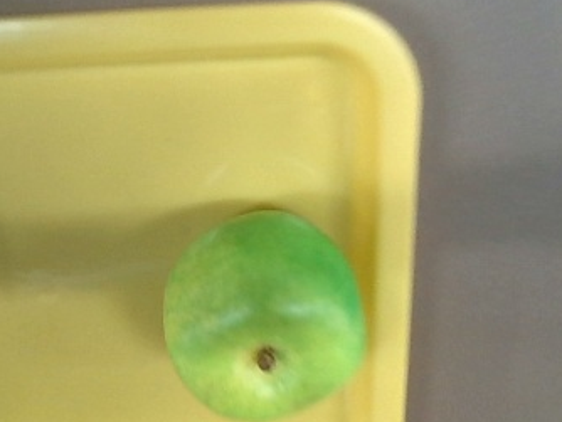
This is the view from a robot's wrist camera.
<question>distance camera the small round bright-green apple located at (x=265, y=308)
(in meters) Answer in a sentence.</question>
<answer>The small round bright-green apple located at (x=265, y=308) has a depth from the camera of 0.229 m.</answer>
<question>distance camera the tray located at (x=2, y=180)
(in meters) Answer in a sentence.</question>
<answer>The tray located at (x=2, y=180) has a depth from the camera of 0.284 m.</answer>
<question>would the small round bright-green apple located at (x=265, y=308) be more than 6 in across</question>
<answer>Nope</answer>
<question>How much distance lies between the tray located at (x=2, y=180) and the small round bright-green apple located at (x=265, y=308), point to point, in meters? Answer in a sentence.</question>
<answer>The small round bright-green apple located at (x=265, y=308) lies at a distance from the tray located at (x=2, y=180) of about 0.136 m.</answer>
